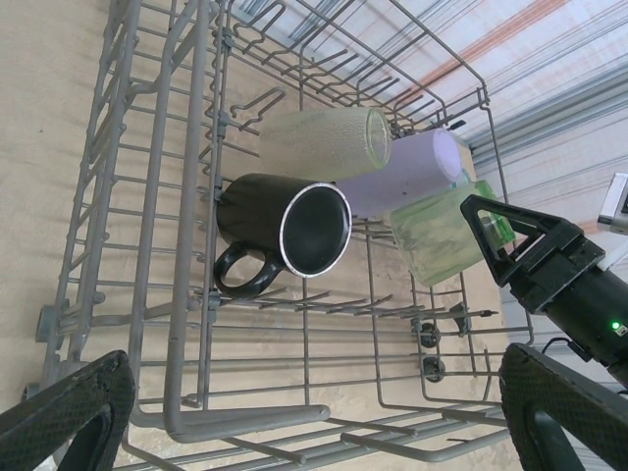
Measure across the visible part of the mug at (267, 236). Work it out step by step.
True span: about 11.9 cm
Edge pixels: (221, 235), (348, 240)
Span in pixels = sqrt((348 - 221)^2 + (240 - 235)^2) = 127 px
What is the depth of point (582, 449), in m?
0.708
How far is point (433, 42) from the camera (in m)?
0.630
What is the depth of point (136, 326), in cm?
13.8
